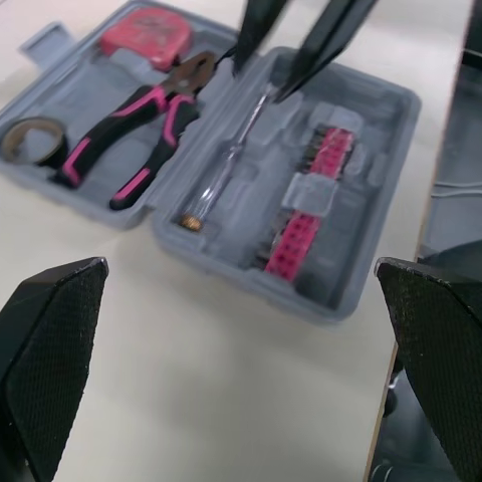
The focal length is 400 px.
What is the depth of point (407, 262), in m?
0.097
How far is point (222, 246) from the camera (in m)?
0.229
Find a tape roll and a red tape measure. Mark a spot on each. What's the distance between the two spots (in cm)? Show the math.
Tape roll: pixel (28, 139), depth ≈ 25.8 cm
Red tape measure: pixel (148, 24), depth ≈ 31.0 cm
Gap in the image plane ≈ 12.4 cm
Depth gap = 31.0 - 25.8 = 5.2 cm
Distance = √(gap in the image plane² + depth gap²) = √(12.4² + 5.2²) = 13.4 cm
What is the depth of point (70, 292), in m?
0.077
